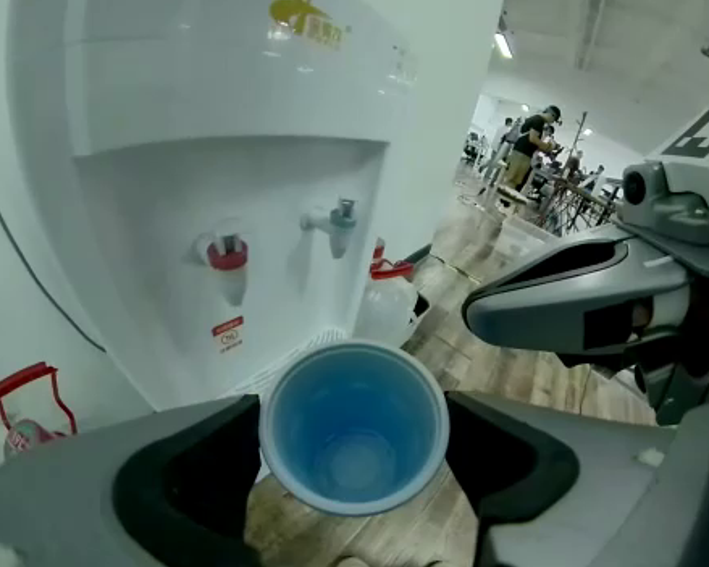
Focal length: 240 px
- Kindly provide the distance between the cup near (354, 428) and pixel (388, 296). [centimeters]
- 44.6 centimeters.
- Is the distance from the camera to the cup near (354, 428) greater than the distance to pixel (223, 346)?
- No.
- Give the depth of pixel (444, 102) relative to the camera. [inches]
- 28.9 inches.
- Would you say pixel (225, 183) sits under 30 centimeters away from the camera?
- Yes.
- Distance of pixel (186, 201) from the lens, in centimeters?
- 11.7 centimeters.
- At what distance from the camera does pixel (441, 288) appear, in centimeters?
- 136.5 centimeters.
